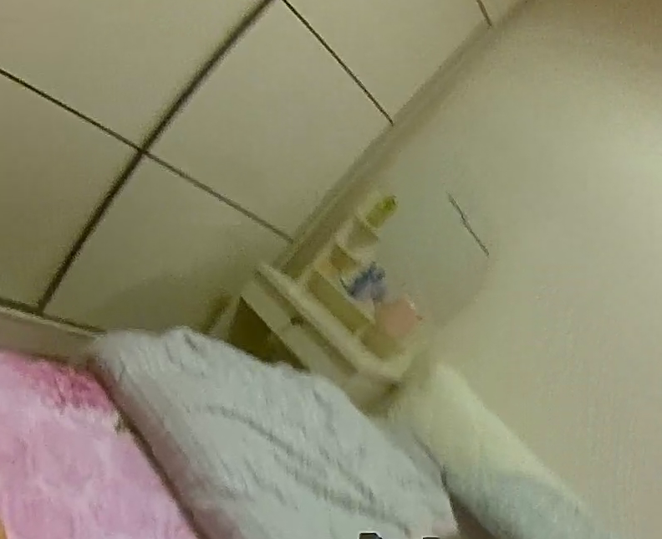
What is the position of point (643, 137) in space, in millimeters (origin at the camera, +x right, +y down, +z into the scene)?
(1134, -541, 2095)

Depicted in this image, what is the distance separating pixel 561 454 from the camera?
73.69 inches

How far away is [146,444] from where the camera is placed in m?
0.957

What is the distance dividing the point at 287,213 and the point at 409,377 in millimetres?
806

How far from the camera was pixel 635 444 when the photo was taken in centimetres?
178.0

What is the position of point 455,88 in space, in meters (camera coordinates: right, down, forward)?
(0.498, -0.772, 2.503)

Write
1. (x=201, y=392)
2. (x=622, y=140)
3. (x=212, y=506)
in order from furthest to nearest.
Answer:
1. (x=622, y=140)
2. (x=201, y=392)
3. (x=212, y=506)

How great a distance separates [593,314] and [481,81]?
3.553ft

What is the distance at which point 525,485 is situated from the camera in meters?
0.771

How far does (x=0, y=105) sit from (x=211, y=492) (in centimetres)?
123.9

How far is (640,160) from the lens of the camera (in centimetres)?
207.6

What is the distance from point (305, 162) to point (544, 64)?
104.7 cm

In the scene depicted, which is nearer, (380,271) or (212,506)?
(212,506)

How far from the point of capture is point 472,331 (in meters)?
2.167

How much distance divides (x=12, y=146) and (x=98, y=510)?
1.231 meters

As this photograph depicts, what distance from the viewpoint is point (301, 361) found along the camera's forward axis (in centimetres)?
212.7

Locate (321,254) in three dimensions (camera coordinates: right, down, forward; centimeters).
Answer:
(-3.9, -6.3, 249.6)

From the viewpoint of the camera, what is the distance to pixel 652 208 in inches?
78.87

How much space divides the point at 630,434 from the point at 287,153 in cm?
154.9

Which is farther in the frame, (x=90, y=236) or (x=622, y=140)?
(x=622, y=140)

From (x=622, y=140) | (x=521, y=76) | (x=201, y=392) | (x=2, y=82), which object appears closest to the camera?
(x=201, y=392)

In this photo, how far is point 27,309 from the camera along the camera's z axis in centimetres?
189.4

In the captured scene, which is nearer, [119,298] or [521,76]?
[119,298]
